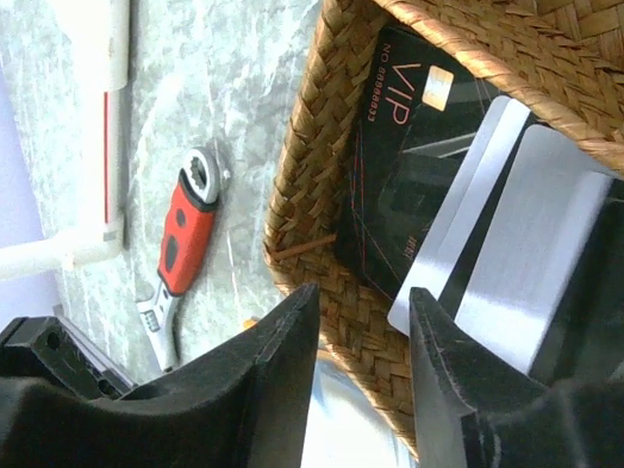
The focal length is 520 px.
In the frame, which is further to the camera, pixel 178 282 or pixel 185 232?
pixel 178 282

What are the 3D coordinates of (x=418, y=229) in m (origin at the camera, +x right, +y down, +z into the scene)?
(0.034, -0.001, 0.162)

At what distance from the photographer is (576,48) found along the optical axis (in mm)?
130

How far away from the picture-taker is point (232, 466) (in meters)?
0.063

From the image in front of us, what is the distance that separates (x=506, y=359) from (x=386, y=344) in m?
0.039

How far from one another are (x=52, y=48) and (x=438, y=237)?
0.484 metres

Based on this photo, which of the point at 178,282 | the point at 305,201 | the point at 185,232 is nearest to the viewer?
the point at 305,201

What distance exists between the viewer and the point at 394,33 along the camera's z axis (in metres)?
0.150

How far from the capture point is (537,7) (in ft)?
0.461

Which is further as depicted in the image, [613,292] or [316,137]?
[316,137]

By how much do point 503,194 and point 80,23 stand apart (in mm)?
328

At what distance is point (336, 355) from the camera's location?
162mm

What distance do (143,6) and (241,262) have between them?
176 mm

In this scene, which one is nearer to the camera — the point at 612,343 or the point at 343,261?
the point at 612,343

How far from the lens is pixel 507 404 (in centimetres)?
6.7

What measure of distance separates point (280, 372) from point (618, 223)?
0.094m

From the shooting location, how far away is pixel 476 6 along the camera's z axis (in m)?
0.131

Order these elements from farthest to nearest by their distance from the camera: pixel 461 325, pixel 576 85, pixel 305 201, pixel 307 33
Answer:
pixel 307 33 > pixel 305 201 > pixel 461 325 > pixel 576 85

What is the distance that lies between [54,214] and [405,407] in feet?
2.079

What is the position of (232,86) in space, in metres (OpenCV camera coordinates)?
(-0.042, -0.080, 0.287)

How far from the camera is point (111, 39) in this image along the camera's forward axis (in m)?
0.361

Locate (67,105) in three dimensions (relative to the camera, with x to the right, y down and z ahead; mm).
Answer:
(-230, -122, 524)

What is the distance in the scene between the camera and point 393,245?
17.1cm
